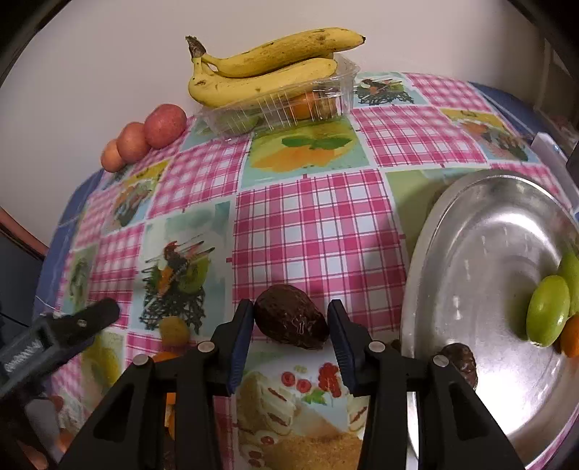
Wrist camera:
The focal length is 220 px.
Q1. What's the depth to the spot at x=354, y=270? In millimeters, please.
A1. 141 mm

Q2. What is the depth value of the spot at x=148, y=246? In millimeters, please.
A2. 204 mm

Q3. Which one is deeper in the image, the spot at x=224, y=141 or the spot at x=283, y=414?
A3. the spot at x=224, y=141

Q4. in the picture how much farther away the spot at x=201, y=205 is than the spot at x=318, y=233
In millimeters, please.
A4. 44 mm

